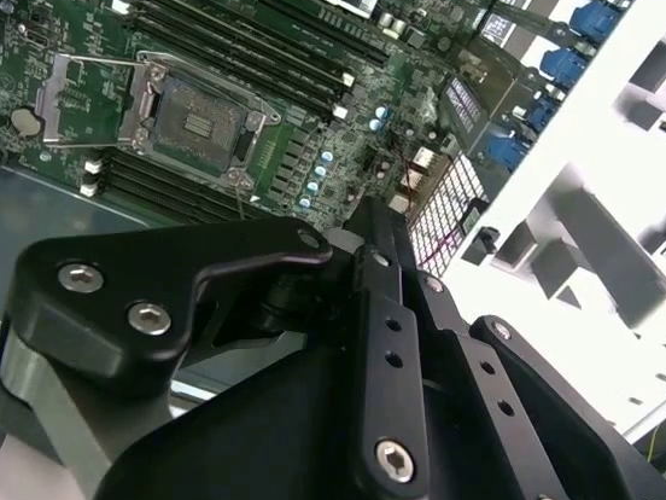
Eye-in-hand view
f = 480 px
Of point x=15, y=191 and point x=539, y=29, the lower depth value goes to point x=539, y=29.
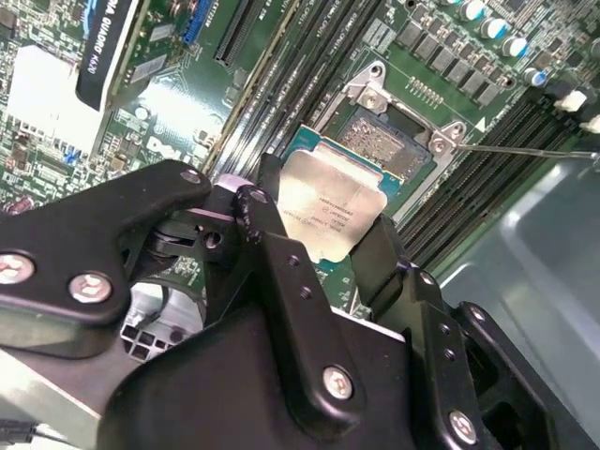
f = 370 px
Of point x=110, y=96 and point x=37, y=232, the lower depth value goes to point x=37, y=232.
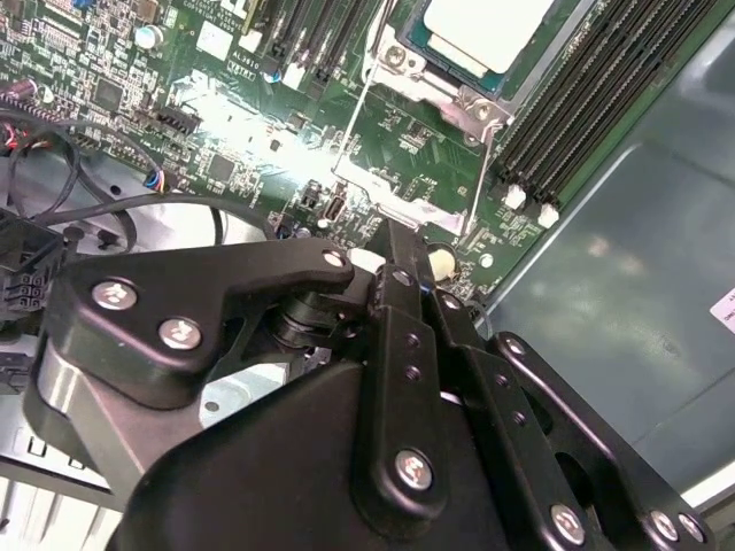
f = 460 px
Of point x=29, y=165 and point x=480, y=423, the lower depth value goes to point x=480, y=423.
